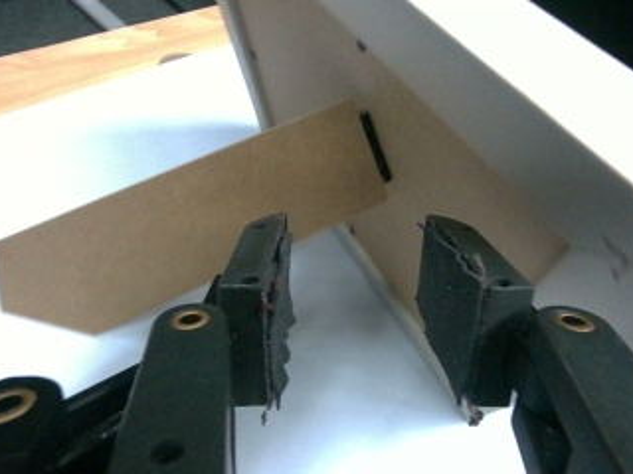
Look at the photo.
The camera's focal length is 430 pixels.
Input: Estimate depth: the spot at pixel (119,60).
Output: 39.4 centimeters
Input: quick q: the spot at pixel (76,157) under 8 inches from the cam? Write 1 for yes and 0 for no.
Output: 0
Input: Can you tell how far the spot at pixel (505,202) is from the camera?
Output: 12.5 centimeters
